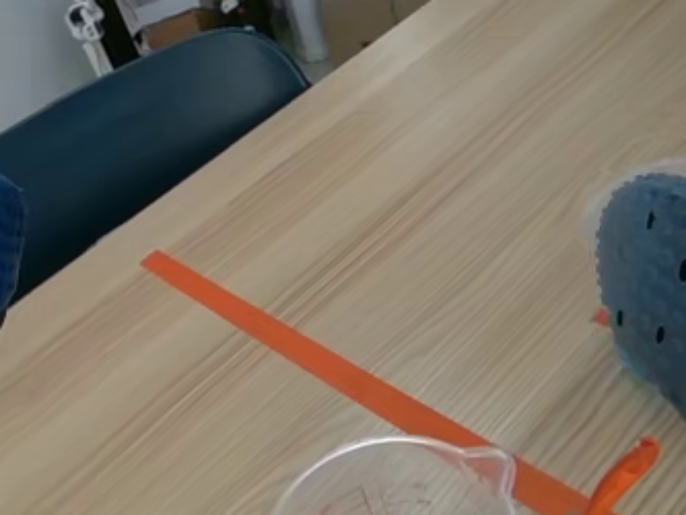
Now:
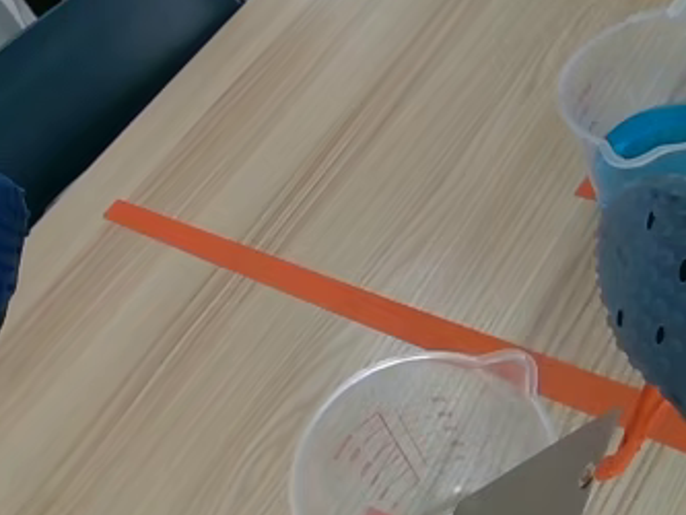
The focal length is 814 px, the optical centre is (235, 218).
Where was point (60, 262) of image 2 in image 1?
[91, 299]
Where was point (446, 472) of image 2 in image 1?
out of view
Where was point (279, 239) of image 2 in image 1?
[301, 313]
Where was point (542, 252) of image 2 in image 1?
[550, 368]
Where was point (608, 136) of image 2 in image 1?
hidden
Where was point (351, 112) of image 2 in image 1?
[391, 205]
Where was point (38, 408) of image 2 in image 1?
[42, 433]
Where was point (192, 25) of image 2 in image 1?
[257, 100]
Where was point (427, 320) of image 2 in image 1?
[427, 414]
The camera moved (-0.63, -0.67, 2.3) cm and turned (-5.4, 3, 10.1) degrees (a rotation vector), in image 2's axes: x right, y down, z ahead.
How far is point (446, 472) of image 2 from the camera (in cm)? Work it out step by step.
Same point in image 1: out of view, so can't triangulate
Estimated depth ~ 33.8 cm
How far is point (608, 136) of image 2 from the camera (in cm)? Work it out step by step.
Same point in image 1: hidden, so can't triangulate
Estimated depth ~ 40.3 cm
